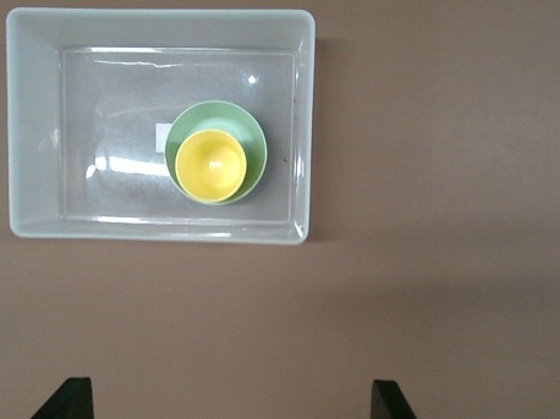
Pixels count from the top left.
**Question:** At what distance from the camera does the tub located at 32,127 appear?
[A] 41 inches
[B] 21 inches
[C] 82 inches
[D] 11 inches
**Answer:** B

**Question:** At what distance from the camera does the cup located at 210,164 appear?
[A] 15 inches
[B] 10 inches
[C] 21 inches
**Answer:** C

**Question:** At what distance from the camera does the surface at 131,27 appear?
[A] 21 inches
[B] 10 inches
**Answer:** A

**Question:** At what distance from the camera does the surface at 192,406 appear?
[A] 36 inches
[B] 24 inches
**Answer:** B

